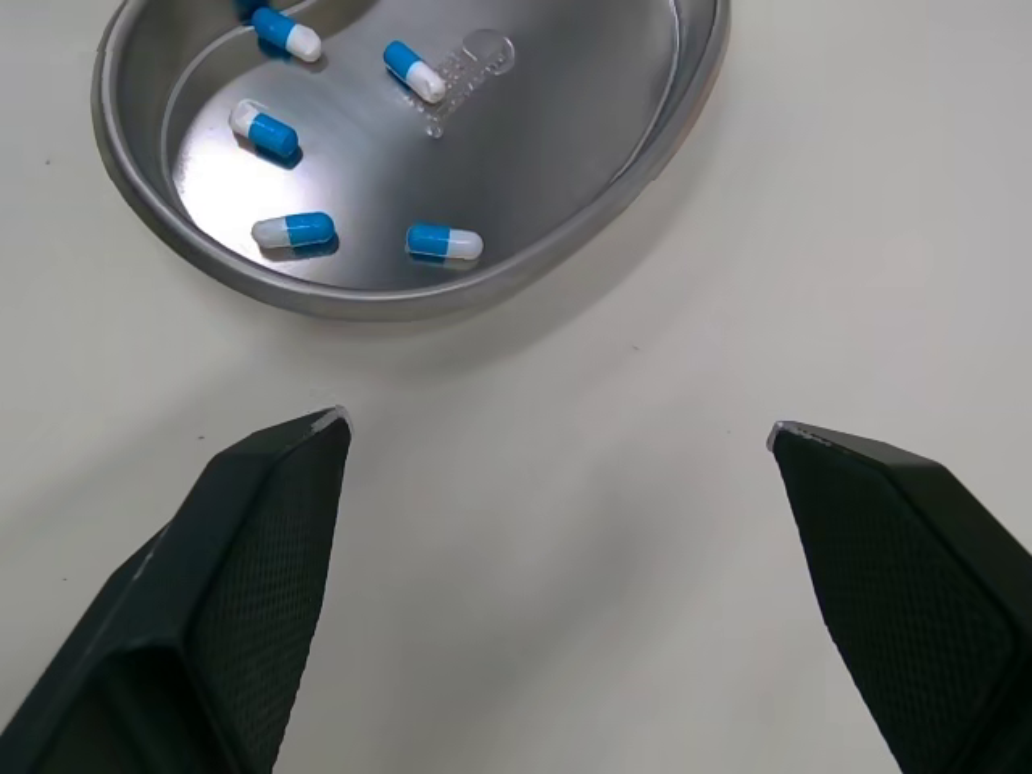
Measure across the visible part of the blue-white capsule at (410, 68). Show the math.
Physical span ~ 2.0 cm
Endpoints: (388, 49), (442, 97)
Span in pixels = sqrt((442 - 388)**2 + (97 - 49)**2) = 72 px
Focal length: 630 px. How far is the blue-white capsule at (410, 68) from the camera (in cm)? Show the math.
Distance = focal length * physical span / span in pixels = 630 * 2.0 / 72 = 17.5 cm
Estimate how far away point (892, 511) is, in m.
0.07
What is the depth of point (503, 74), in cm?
17.8
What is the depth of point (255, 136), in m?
0.16
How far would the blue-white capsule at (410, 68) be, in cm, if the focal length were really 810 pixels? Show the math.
Distance = focal length * physical span / span in pixels = 810 * 2.0 / 72 = 22.5 cm
